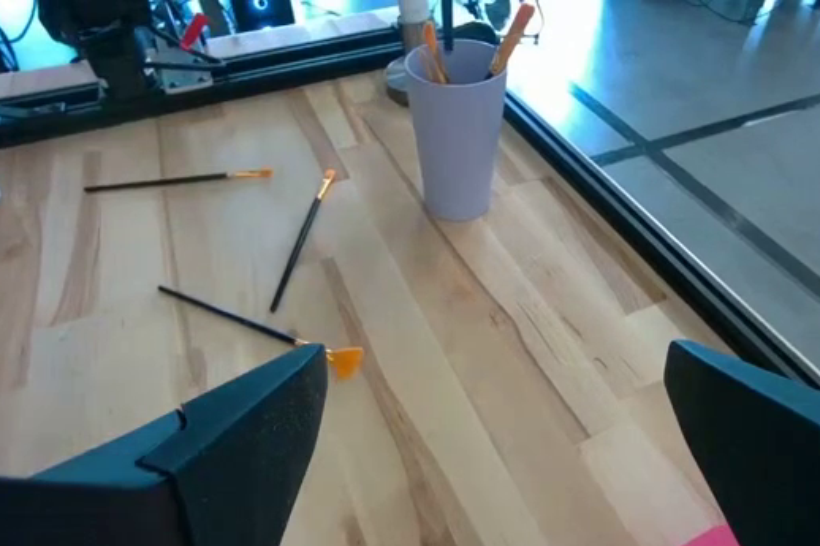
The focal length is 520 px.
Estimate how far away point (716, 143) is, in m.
2.053
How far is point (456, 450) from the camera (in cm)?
31.1
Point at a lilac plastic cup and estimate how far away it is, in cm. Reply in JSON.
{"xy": [455, 108], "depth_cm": 36.5}
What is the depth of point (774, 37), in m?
2.719
